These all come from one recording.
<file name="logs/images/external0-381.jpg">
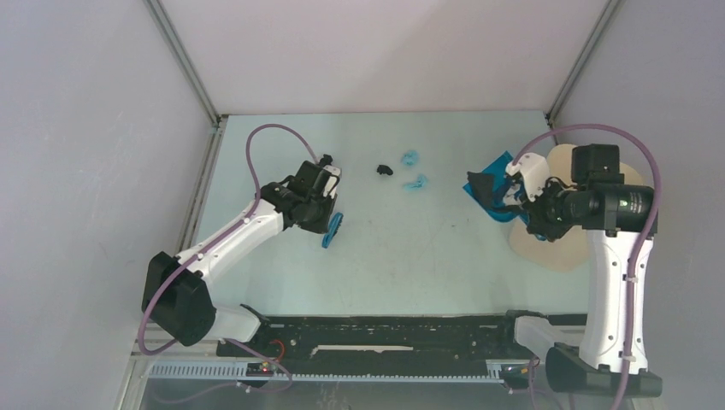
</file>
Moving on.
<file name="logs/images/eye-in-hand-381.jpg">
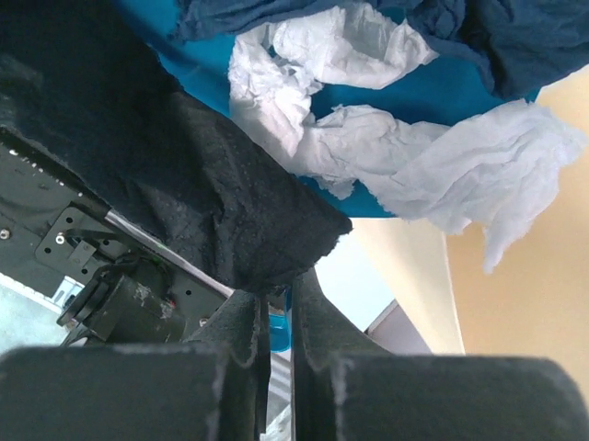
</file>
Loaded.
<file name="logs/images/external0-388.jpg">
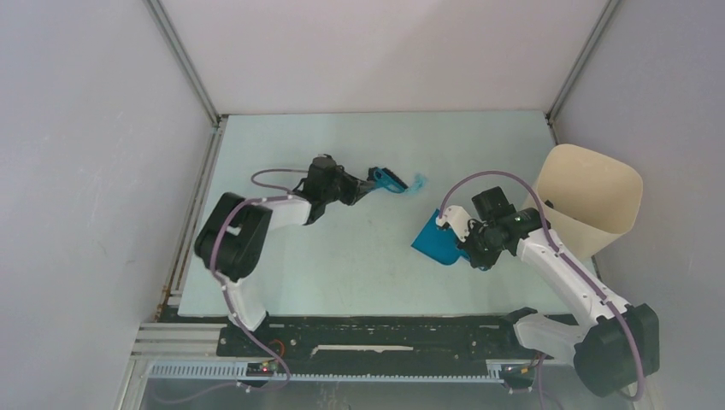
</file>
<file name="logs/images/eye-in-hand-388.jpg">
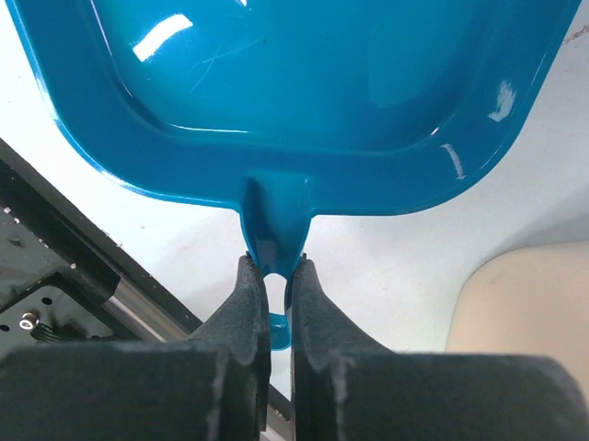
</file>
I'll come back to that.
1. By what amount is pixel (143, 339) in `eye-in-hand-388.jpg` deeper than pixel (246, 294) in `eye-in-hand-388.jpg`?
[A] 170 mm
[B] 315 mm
A
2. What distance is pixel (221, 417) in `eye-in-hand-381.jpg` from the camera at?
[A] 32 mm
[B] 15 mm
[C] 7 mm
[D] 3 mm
A
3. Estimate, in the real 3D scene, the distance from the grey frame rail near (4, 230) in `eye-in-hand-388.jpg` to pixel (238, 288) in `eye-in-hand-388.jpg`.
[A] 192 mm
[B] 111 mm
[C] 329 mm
A
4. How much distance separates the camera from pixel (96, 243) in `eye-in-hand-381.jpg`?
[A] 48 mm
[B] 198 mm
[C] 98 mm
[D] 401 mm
D
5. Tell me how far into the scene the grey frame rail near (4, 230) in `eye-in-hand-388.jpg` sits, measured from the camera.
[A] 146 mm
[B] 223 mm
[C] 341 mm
B
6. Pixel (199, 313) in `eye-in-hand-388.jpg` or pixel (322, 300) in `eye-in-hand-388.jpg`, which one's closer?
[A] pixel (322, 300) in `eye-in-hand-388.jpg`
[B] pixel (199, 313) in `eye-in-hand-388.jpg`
A
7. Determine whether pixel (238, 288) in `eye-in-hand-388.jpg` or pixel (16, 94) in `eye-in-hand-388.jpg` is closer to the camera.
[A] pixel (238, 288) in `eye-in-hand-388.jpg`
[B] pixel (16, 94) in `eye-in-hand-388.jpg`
A
